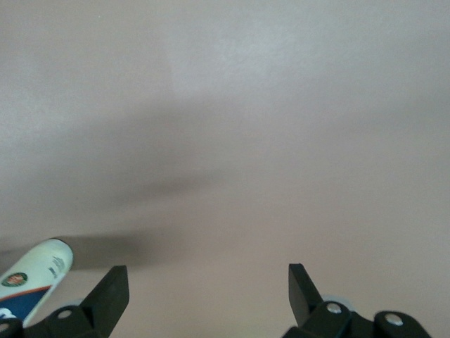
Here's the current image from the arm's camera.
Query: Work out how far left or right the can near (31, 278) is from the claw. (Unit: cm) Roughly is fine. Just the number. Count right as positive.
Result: -28
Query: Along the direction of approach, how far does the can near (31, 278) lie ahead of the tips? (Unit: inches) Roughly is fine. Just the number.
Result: 9
